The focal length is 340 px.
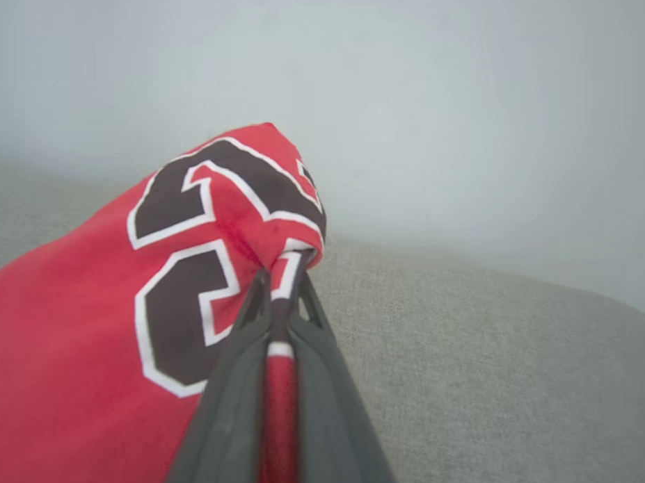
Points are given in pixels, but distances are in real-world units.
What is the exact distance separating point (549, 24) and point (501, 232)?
0.209 meters

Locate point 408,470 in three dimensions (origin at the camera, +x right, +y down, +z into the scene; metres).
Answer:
(0.043, 0.113, 0.162)

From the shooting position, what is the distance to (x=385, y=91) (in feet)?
1.129

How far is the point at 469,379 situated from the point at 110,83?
1.440 ft

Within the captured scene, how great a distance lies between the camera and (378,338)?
222 millimetres

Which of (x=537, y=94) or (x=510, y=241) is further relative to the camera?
(x=510, y=241)

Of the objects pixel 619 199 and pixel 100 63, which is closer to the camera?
pixel 100 63

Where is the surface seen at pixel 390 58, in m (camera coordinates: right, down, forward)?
(0.061, -0.168, 0.327)

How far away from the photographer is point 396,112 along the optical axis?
1.164ft

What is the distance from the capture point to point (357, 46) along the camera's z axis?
0.324 metres

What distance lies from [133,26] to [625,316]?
53.6 centimetres

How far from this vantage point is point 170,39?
332 millimetres

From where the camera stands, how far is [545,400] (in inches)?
8.32

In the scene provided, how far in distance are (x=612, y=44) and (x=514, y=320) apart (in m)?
0.250

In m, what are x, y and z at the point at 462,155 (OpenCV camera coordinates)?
(0.145, -0.090, 0.374)

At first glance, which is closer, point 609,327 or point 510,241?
point 609,327

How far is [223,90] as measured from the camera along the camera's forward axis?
1.168ft

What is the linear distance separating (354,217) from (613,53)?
0.274 m

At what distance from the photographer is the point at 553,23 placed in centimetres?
30.3

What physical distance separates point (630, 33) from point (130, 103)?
47.7cm

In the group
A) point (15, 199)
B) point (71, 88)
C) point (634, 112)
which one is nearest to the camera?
point (15, 199)

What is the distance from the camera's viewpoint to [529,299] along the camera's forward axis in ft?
0.959

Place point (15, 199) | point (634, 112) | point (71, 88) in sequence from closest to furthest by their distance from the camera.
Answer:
point (15, 199) → point (634, 112) → point (71, 88)
